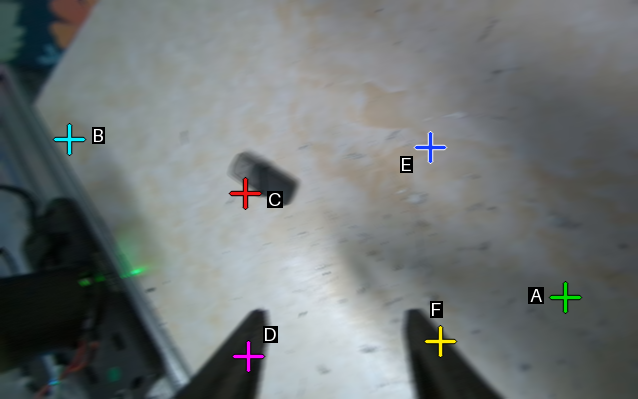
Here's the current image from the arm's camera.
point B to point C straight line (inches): 9.0
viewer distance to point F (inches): 2.9
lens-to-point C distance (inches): 7.0
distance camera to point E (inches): 5.7
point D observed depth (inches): 3.0
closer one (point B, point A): point A
